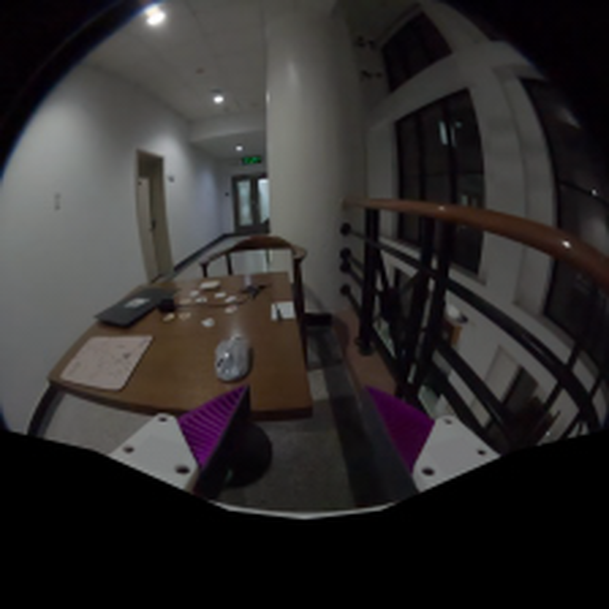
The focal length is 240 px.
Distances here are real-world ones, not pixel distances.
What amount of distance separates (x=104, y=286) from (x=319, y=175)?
7.944 feet

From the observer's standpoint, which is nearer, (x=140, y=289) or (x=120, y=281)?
(x=140, y=289)

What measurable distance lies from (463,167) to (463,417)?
184.61 inches

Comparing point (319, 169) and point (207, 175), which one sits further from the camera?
point (207, 175)

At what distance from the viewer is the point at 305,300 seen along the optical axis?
193.0cm

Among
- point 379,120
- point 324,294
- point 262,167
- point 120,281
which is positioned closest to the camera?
point 324,294

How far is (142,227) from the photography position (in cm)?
294.4

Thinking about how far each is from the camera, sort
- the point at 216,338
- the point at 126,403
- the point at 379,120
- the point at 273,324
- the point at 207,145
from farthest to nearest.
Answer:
the point at 379,120 → the point at 207,145 → the point at 273,324 → the point at 216,338 → the point at 126,403

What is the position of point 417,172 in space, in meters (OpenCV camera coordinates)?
(2.712, -3.163, 4.632)

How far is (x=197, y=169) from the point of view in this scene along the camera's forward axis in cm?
436.9

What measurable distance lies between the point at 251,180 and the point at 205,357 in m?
7.131

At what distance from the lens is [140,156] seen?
2192mm

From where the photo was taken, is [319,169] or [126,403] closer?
[126,403]

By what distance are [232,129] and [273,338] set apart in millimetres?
4925

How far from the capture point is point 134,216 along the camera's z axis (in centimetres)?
235.4

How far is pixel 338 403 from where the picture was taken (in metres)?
1.249

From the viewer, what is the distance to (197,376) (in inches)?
15.66

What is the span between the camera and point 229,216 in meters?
6.708

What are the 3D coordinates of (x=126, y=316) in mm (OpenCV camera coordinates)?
(-567, 42, 596)

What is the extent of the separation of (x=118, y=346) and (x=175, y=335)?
17.4 centimetres

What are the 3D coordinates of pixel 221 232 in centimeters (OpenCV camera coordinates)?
(-258.3, -220.8, 684.5)

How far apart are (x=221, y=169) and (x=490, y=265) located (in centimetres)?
715.9

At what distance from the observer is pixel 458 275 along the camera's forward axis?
341.3 centimetres
